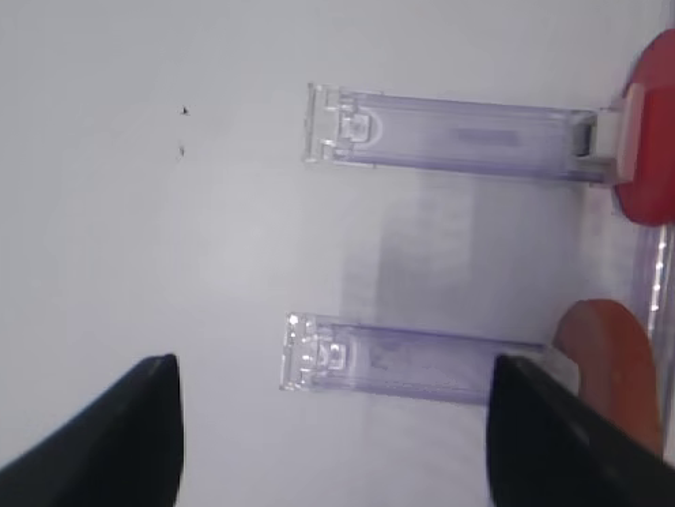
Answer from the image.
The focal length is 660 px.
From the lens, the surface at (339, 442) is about 345 millimetres away.
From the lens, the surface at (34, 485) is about 77 millimetres away.
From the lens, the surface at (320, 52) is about 328 millimetres away.
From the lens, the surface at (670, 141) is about 258 millimetres away.
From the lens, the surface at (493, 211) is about 331 millimetres away.
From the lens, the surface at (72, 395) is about 351 millimetres away.
